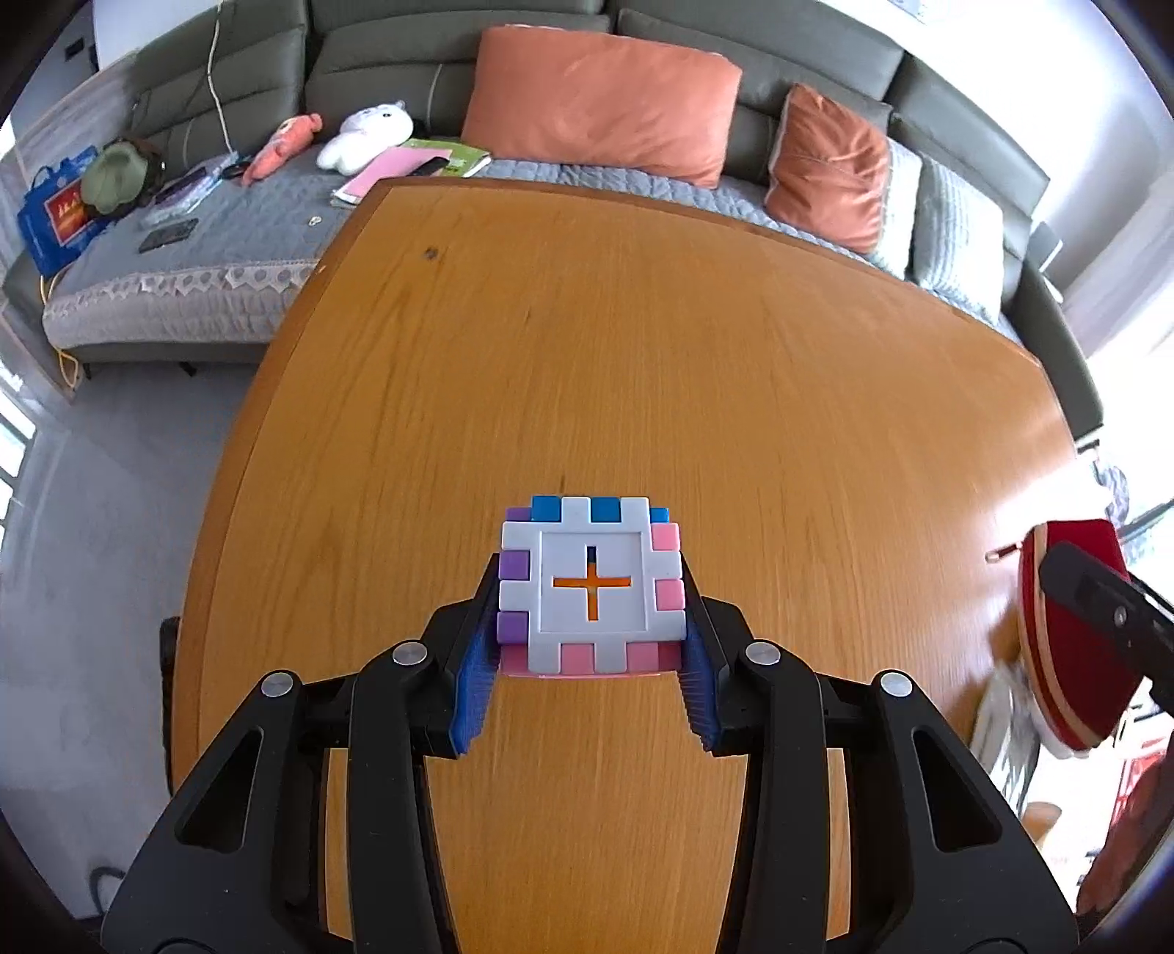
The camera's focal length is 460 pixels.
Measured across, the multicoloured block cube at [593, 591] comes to 3.8 centimeters.
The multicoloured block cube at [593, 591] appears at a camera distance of 8.9 centimeters.
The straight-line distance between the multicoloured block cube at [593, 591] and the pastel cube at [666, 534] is 2.1 centimeters.
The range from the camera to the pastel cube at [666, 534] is 9.8 centimeters.
